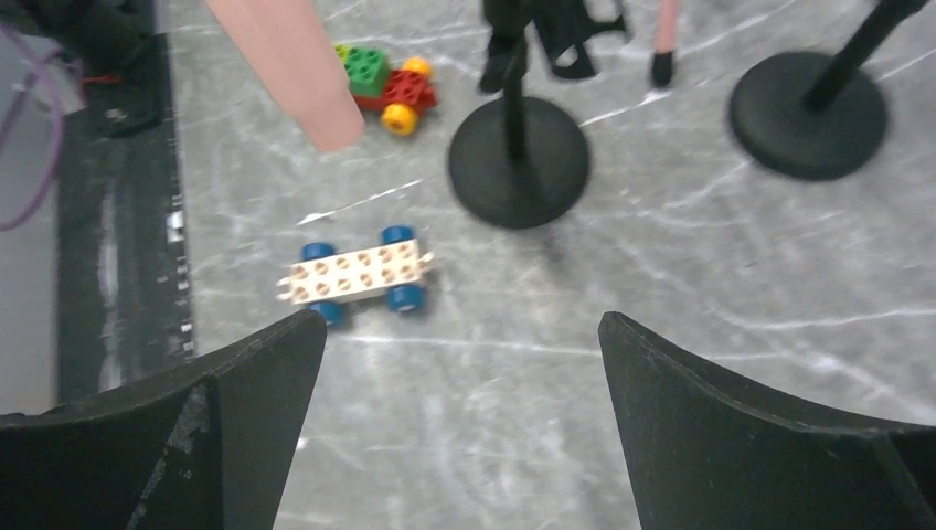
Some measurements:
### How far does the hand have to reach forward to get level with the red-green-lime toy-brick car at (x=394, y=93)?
0.280m

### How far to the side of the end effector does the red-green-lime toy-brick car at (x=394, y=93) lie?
0.063m to the left

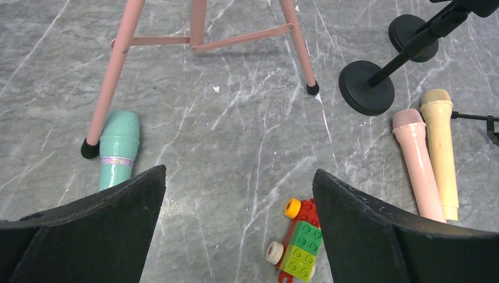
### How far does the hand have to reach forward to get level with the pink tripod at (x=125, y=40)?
0.142m

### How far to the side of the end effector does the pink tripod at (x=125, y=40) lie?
0.111m to the left

